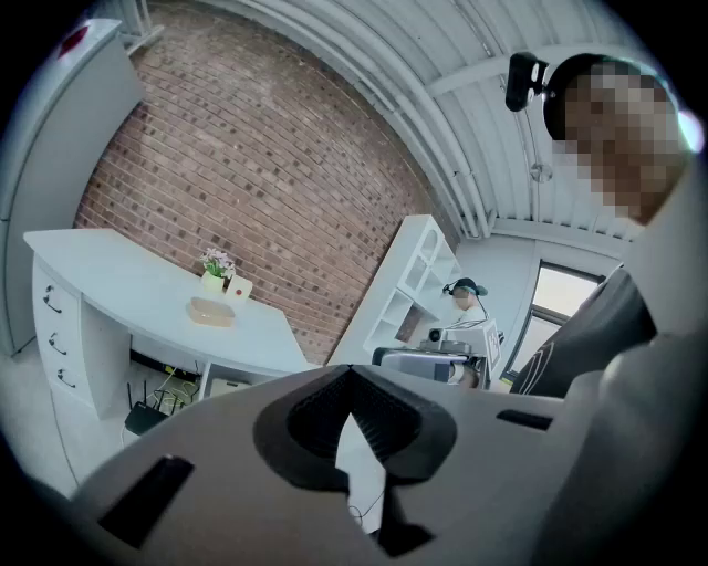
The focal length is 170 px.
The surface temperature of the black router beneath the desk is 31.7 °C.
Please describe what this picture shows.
A fisheye view from a gripper shows a room with a brick wall, a white desk bearing a potted plant with flowers and a tan tray, white shelving, and two people wearing headgear.
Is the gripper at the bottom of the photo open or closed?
The gripper's dark fingertips appear to be closed or very nearly closed.
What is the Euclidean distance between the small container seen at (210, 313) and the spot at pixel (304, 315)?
75.1 centimeters
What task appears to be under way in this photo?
No specific manipulation task is evident, although two people wearing head-mounted gear appear to be operating or preparing equipment in the room.
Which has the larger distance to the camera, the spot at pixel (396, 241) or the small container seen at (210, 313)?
the spot at pixel (396, 241)
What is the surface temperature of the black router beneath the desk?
31.7 °C
